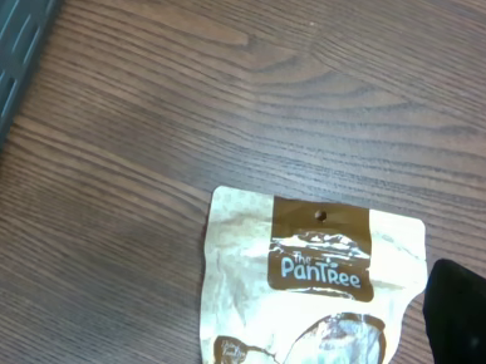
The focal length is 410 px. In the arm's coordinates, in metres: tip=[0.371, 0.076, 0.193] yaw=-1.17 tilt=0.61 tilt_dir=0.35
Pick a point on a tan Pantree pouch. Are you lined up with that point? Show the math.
Tan Pantree pouch: at (317, 276)
Where the gripper would land if it went straight down: (188, 227)
Error right in the picture ≈ 0.087 m
Error up in the picture ≈ -0.031 m
Picture right, in the arm's axes = (cos(yaw), sin(yaw)) = (cos(-1.17), sin(-1.17)) = (0.390, -0.921)
Picture up, in the arm's axes = (-sin(yaw), cos(yaw)) = (0.921, 0.390)
Move = error right × picture right + error up × picture up = 0.087 × (0.390, -0.921) + (-0.031) × (0.921, 0.390) = (0.005, -0.092) m
New position = tip + move = (0.371, 0.076) + (0.005, -0.092) = (0.376, -0.016) m
Length of the move = √(0.005² + (-0.092)²) = 0.092 m
Lined up (within 0.02 m)? 0.092 ≥ 0.02, so no
